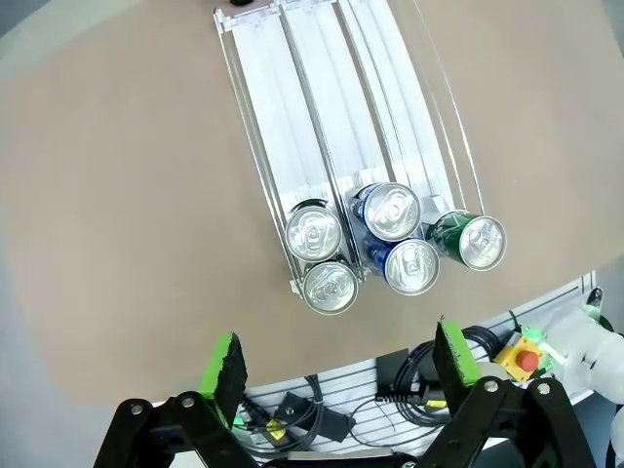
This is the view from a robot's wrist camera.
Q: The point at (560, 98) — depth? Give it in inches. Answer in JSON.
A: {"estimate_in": 16.6}
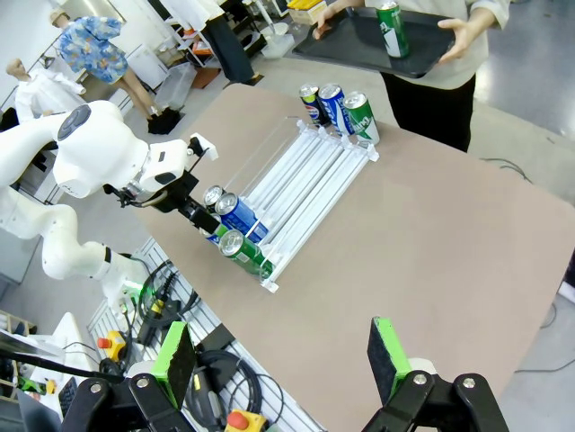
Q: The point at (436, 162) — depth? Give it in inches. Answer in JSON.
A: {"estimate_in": 24.9}
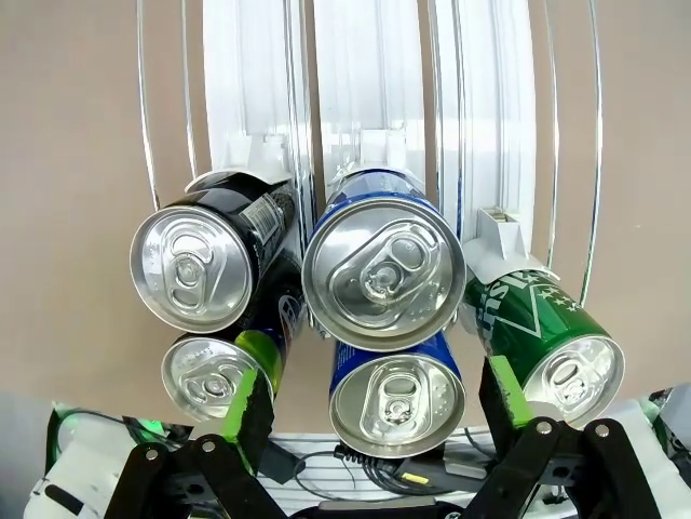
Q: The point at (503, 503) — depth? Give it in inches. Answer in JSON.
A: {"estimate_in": 2.7}
